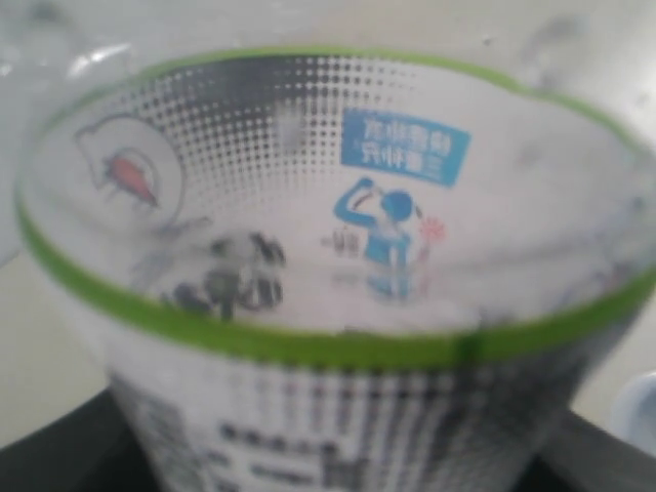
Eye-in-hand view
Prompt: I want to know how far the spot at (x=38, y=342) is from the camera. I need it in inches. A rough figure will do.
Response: Maybe 9 inches.

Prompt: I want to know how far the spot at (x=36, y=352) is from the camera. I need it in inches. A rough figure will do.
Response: Maybe 9 inches.

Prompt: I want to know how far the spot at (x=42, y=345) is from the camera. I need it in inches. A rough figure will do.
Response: Maybe 9 inches.

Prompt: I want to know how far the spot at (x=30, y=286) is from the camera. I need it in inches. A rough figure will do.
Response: Maybe 11 inches.

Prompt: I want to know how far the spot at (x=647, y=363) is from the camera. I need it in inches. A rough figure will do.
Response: Maybe 7 inches.

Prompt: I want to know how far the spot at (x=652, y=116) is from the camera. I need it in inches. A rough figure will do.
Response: Maybe 12 inches.

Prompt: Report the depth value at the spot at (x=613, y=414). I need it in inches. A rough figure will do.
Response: Its depth is about 6 inches.

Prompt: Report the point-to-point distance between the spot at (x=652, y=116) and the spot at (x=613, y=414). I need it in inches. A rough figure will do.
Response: The distance is about 8 inches.

